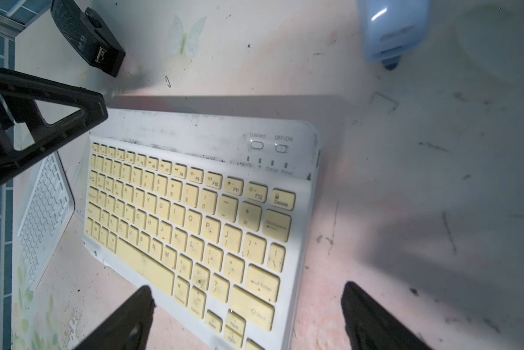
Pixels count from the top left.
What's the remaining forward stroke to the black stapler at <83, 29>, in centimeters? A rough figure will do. 18
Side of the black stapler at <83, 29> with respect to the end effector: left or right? left
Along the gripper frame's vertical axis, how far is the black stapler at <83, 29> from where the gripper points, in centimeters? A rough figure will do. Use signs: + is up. 12
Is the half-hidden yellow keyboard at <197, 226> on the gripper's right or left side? left
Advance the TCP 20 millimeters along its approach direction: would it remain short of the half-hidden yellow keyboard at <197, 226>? yes
